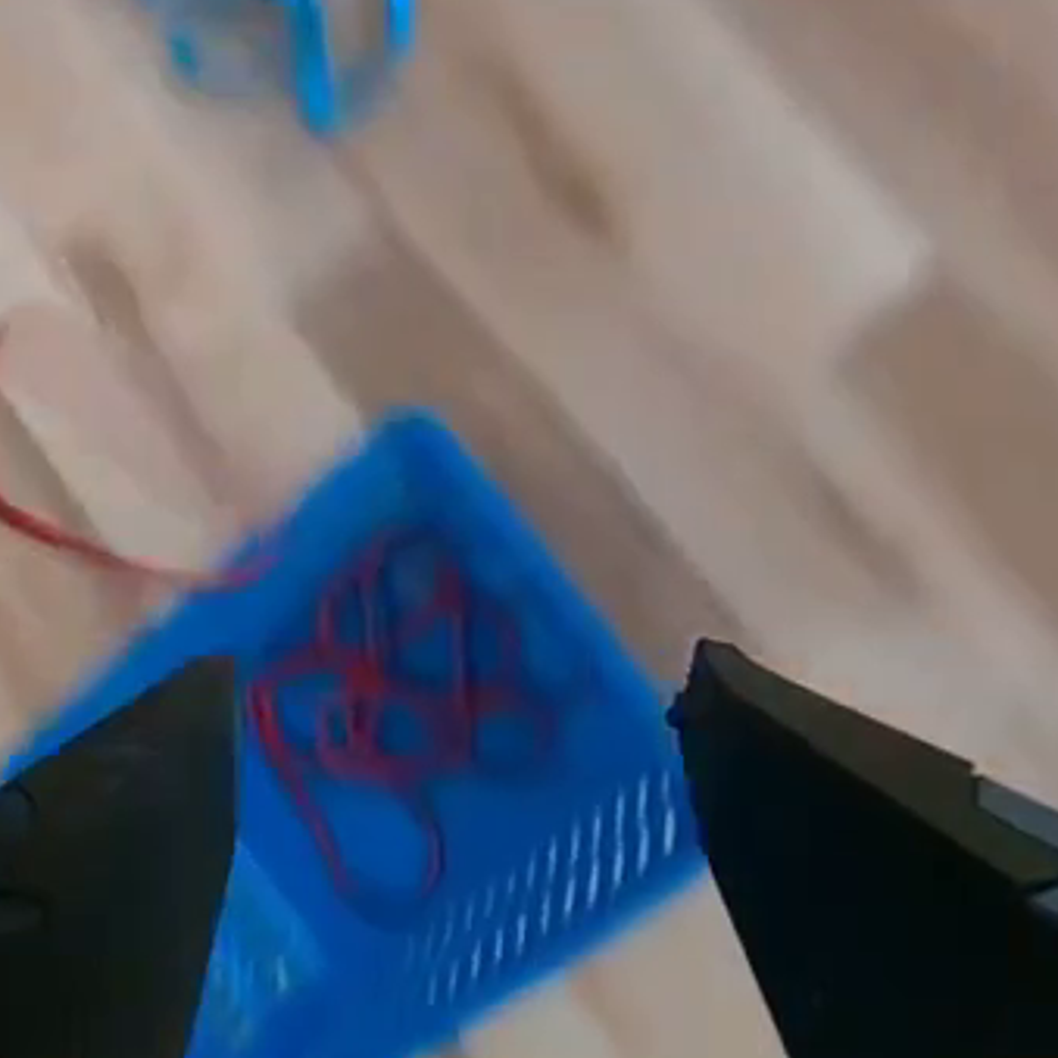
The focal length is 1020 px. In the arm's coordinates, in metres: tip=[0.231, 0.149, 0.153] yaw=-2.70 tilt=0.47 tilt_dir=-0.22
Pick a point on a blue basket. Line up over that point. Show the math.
Blue basket: at (347, 981)
Going straight down, the gripper lands at: (657, 550)
Offset right in the image ~ -0.080 m
Offset up in the image ~ -0.124 m
Image right, in the arm's axes = (cos(yaw), sin(yaw)) = (cos(-2.70), sin(-2.70)) = (-0.904, -0.427)
Image up, in the arm's axes = (-sin(yaw), cos(yaw)) = (0.427, -0.904)
Move = offset right * image right + offset up * image up = -0.080 * (-0.904, -0.427) + (-0.124) * (0.427, -0.904) = (0.019, 0.146) m
Goal = tip + move = (0.231, 0.149) + (0.019, 0.146) = (0.250, 0.295) m
Length of the move = sqrt(0.019**2 + 0.146**2) = 0.147 m
Lined up to begin with (within 0.02 m)? 0.147 >= 0.02, so no
